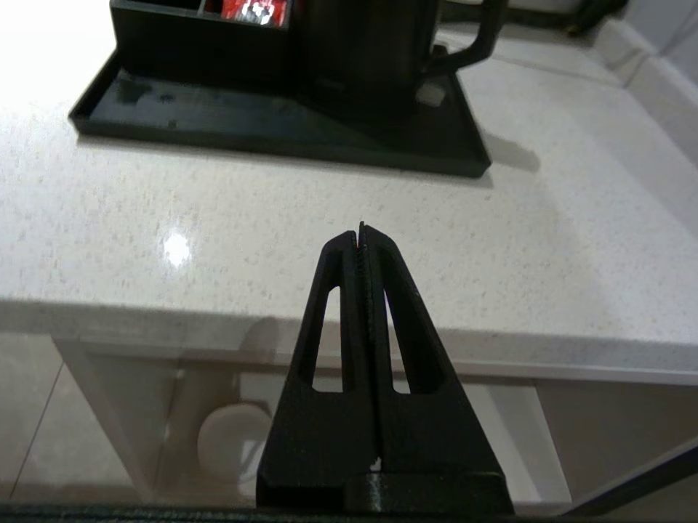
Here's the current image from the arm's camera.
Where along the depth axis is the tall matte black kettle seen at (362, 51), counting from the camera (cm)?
40.3cm
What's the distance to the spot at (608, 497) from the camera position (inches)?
23.7in
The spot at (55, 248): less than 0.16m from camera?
No
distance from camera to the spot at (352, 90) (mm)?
432mm
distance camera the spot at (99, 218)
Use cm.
30.5cm
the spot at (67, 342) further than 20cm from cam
Yes
